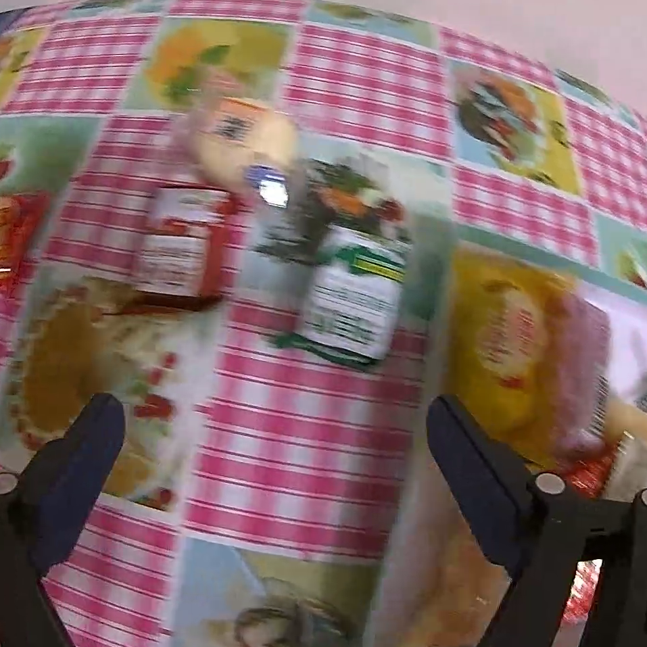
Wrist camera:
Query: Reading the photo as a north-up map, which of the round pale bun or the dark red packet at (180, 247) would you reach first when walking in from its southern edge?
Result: The dark red packet.
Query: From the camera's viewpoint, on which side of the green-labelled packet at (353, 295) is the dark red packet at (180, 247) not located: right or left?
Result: Right.
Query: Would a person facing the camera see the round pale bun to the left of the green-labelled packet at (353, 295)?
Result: No.
